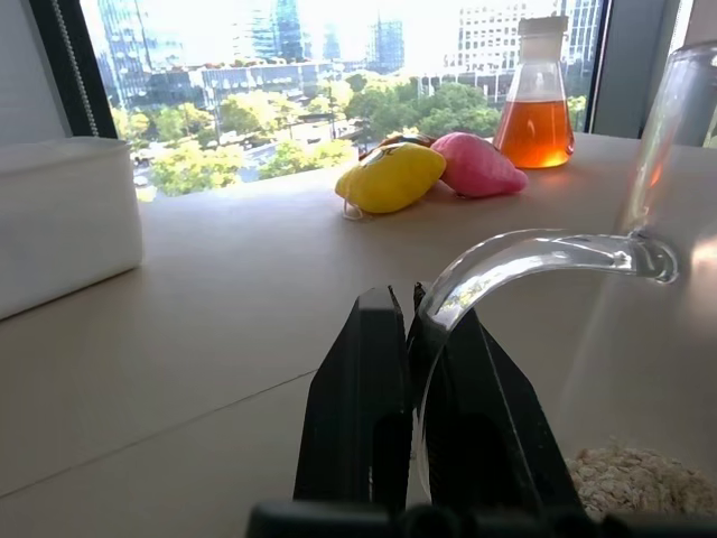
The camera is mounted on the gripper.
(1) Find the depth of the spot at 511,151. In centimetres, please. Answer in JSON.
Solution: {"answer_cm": 57.0}
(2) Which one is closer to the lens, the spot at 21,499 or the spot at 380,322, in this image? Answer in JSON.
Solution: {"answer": "spot at 380,322"}
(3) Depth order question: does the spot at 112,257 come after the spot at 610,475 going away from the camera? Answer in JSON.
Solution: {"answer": true}
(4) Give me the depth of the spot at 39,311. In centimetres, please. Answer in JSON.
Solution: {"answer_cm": 31.3}
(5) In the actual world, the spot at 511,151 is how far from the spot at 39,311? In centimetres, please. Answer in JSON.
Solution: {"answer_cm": 53.1}
